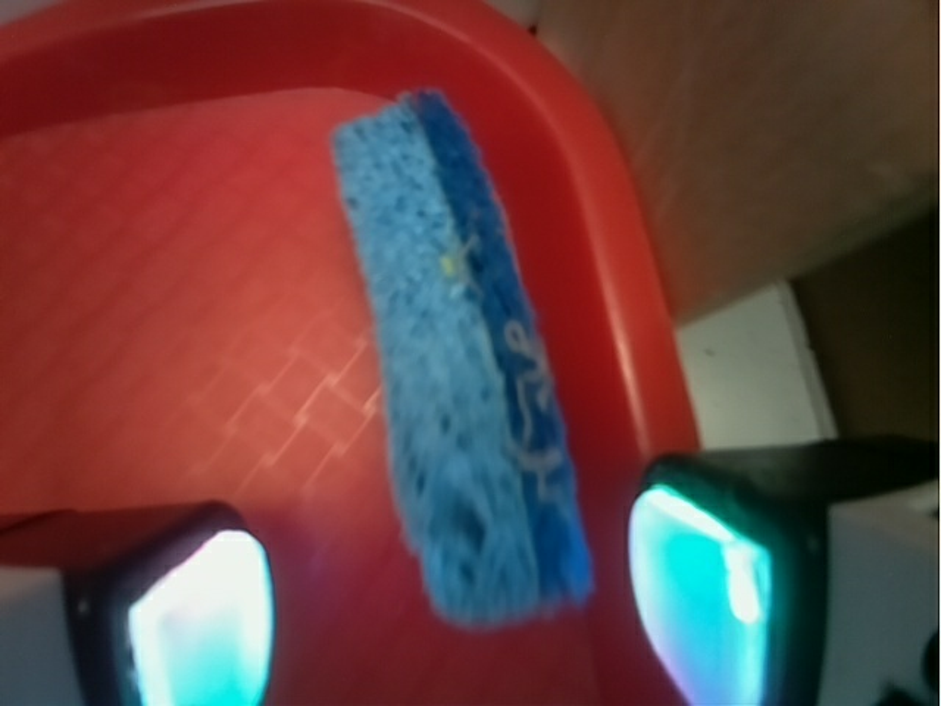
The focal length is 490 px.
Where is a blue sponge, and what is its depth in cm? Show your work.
Pixel: (463, 368)
Opposite edges: (398, 102), (515, 620)
Apparent span = sqrt((515 - 398)^2 + (620 - 102)^2) = 531 px
Physical span ≈ 6.7 cm
Depth = focal length * physical span / apparent span = 490 * 6.7 / 531 = 6.2 cm
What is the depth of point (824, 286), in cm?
9.5
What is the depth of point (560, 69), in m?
0.083
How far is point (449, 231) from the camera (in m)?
0.061
